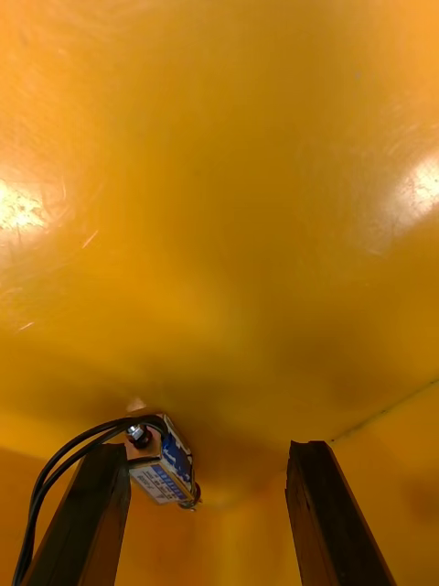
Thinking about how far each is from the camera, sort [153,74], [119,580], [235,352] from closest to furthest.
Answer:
[153,74] → [235,352] → [119,580]

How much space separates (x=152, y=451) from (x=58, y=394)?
3.2cm

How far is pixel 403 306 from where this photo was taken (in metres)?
0.091

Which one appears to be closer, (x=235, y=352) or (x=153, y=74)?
(x=153, y=74)

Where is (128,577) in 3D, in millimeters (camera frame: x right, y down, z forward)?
(-28, 100, 121)

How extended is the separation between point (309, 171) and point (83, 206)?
0.144ft

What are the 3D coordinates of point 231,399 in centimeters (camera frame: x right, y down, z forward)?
(0.6, 3.5, 11.0)

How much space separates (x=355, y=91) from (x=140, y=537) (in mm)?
154

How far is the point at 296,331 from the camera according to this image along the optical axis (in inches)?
3.69

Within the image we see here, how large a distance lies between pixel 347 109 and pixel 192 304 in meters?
0.051

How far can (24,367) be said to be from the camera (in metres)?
0.096

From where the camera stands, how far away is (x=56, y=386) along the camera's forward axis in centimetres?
10.2

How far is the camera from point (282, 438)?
4.93 inches

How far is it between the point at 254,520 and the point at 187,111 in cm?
15.0

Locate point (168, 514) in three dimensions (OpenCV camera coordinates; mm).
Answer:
(-17, 93, 144)

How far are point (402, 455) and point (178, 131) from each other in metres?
0.114

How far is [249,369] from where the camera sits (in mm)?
102

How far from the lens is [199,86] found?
58 mm

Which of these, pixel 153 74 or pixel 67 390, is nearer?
pixel 153 74

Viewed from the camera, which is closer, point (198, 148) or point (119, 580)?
point (198, 148)

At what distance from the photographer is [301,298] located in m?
0.087

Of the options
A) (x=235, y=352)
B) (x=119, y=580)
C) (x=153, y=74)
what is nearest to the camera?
(x=153, y=74)

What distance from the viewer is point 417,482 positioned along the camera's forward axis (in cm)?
10.4
